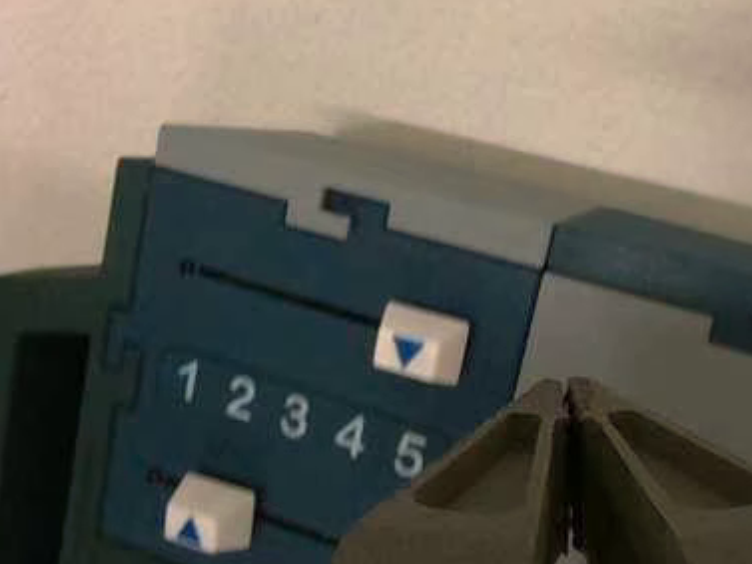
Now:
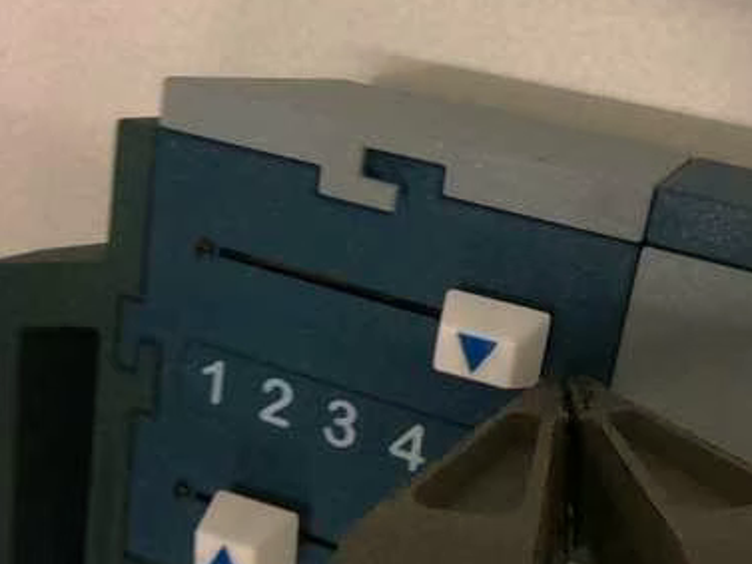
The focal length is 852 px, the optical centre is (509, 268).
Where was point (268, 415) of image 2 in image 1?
[233, 409]
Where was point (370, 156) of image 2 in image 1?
[329, 194]
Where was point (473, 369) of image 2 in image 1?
[404, 367]
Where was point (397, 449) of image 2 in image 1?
[342, 438]
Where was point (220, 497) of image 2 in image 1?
[189, 477]
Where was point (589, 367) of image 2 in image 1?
[502, 366]
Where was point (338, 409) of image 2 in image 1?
[293, 403]
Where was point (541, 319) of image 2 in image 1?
[462, 326]
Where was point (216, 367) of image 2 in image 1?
[190, 368]
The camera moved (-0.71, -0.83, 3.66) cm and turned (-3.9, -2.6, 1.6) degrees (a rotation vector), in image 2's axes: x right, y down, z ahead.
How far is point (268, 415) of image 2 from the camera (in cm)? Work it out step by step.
In image 1: (233, 409)
Lens distortion: small
With the camera's turn undone = (233, 409) rotated by (3.9, 2.6, -1.6) degrees = (281, 355)
Disparity in y = 355 − 415 = -60 px
Pixels from centre = 355 − 268 = 87 px
Depth = (focal length × move down − pixels from centre × move ahead) ÷ disparity = (852 × (-0.83) − 87 × 3.66) ÷ (-60) = (-707.16 − 318.42) ÷ (-60) = -1025.58 ÷ (-60) = 17.1 cm
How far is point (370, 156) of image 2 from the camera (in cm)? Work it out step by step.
In image 1: (329, 194)
Lens distortion: small
With the camera's turn undone = (329, 194) rotated by (3.9, 2.6, -1.6) degrees = (365, 141)
Disparity in y = 141 − 156 = -15 px
Pixels from centre = 141 − 268 = -127 px
Depth = (focal length × move down − pixels from centre × move ahead) ÷ disparity = (852 × (-0.83) − (-127) × 3.66) ÷ (-15) = (-707.16 − (-464.82)) ÷ (-15) = -242.34 ÷ (-15) = 16.2 cm
